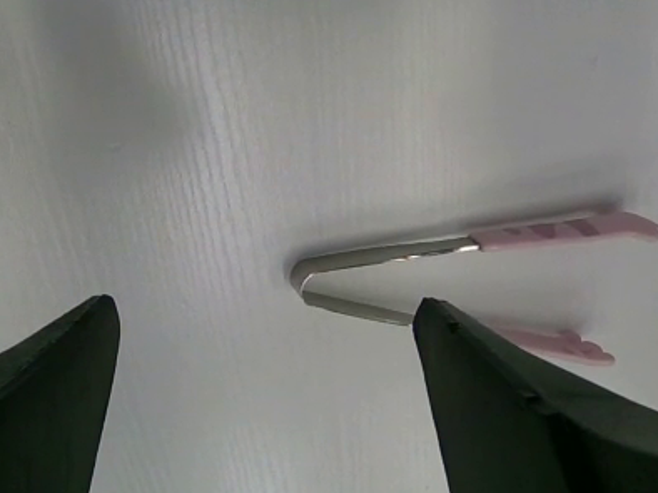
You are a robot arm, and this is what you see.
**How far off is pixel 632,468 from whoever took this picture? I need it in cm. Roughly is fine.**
Around 6 cm.

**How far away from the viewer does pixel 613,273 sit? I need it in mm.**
Around 352 mm.

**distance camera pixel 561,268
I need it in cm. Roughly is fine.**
Around 34 cm.

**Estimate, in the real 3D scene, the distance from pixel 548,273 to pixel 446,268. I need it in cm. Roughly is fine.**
Around 6 cm.

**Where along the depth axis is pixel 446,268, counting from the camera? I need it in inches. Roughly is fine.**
Around 12 in.

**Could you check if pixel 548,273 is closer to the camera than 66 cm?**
Yes.

